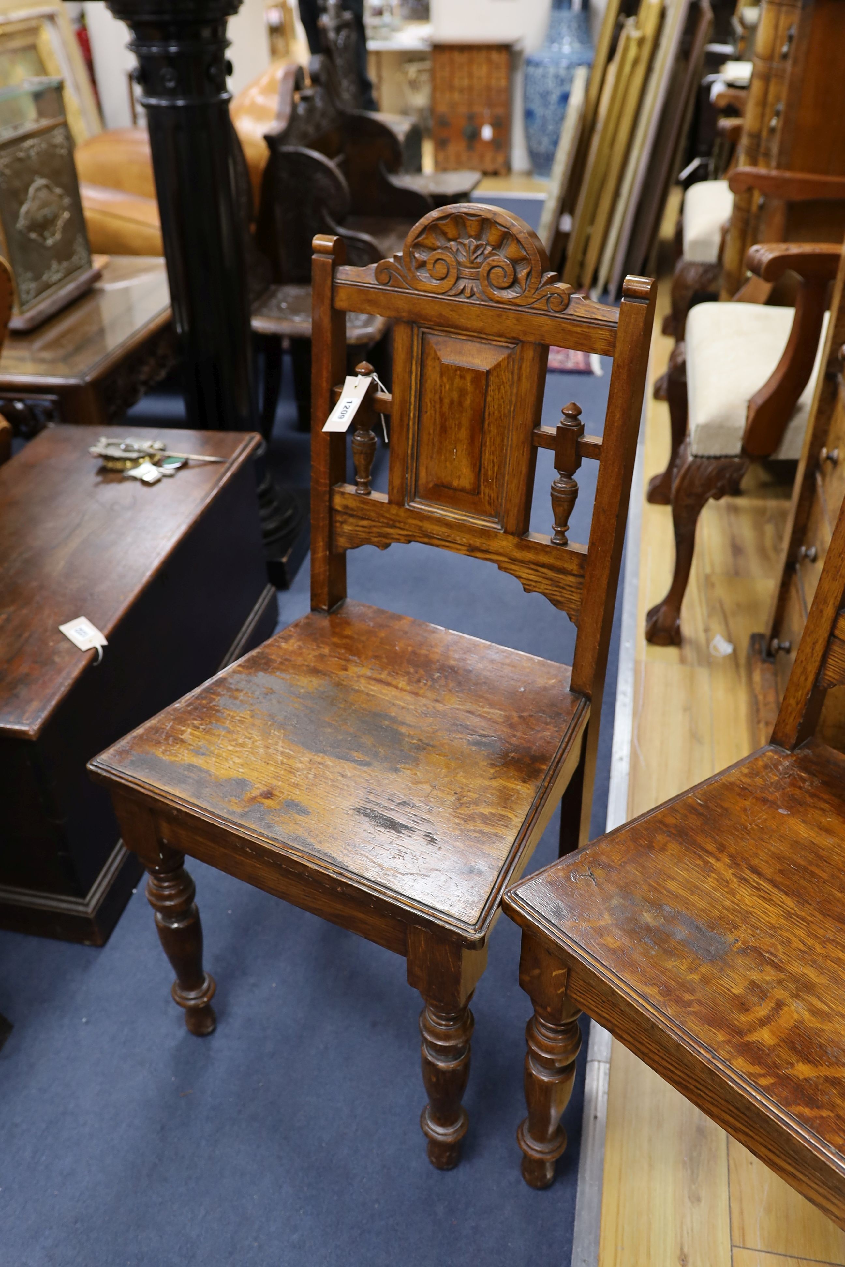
### Estimate how far from the lens the dark wooden box @ x=471, y=107 is. I need it in meters. Use a full sentence.
The dark wooden box @ x=471, y=107 appears at a camera distance of 4.34 meters.

### How far does the blue and white vase lie from the point of view of this shot in meters? Use a full sentence.
The picture puts the blue and white vase at a depth of 4.17 meters.

### Depth to the point at x=531, y=59, please. I need it in meters. Use a full sentence.
From the lens, the point at x=531, y=59 is about 4.19 meters away.

### Not the pixel distance, the real one: how far is the dark wooden box @ x=471, y=107 from the blue and white vase @ x=554, y=82 in meters? Use a full sentence.
Measured in 3D, the distance from the dark wooden box @ x=471, y=107 to the blue and white vase @ x=554, y=82 is 0.30 meters.

### From the camera, how far is the point at x=470, y=251 in meters? Use a full sentence.
The point at x=470, y=251 sits 1.06 meters from the camera.

### Guess how far the point at x=243, y=751 is from the lens. I need it in meters. Use a full sentence.
The point at x=243, y=751 has a depth from the camera of 1.12 meters.

